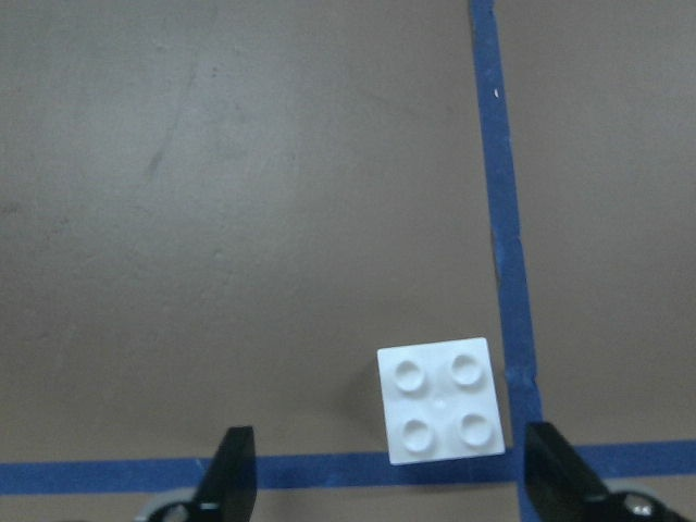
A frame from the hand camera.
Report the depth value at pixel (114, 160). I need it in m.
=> 0.188
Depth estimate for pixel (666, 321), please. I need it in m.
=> 0.162
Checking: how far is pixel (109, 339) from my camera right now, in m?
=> 0.173
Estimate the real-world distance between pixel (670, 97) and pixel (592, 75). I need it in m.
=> 0.028
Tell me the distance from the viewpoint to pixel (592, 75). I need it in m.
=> 0.183
